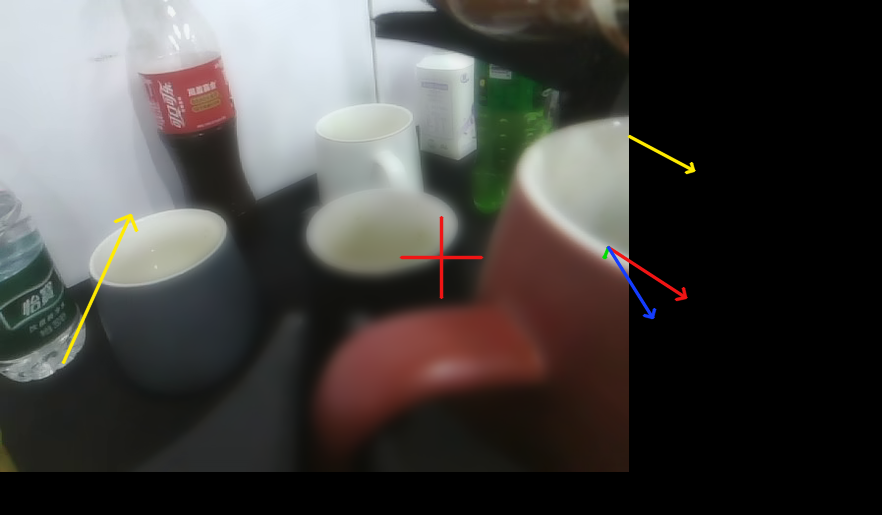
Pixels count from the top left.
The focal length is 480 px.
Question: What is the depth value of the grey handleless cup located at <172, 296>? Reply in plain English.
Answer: Depth: 9.8 inches.

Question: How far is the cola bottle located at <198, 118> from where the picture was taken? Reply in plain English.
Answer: It's 13.5 inches away.

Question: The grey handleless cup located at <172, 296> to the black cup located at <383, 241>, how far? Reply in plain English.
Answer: roughly 5.0 inches

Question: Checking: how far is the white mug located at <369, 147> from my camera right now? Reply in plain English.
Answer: About 14.0 inches from the camera.

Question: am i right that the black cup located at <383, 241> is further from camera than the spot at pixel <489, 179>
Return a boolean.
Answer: False

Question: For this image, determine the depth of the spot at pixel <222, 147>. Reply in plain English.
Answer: Estimated at 14.4 inches.

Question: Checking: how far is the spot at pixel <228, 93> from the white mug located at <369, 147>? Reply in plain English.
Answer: Around 4.4 inches.

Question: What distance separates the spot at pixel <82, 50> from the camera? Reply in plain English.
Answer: That's 13.8 inches.

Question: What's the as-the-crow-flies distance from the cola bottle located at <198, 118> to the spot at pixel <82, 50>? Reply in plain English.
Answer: 3.9 inches

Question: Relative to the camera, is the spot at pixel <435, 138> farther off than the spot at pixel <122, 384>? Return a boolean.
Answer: True

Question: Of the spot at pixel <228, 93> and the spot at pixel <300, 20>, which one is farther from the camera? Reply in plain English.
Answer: The spot at pixel <300, 20> is the more distant one.

